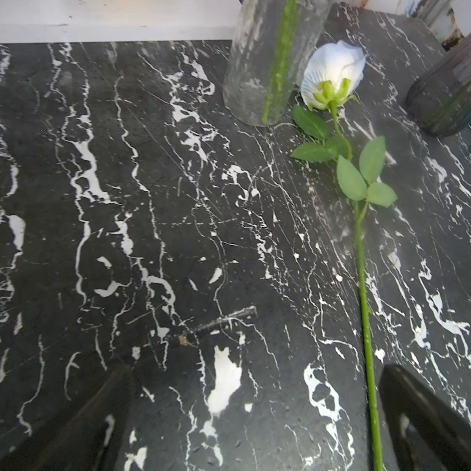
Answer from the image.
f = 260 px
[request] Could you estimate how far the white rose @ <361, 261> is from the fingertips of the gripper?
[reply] 0.208 meters
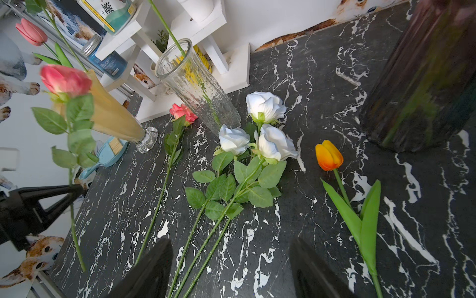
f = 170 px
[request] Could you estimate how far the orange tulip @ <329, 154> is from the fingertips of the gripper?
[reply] 0.224 meters
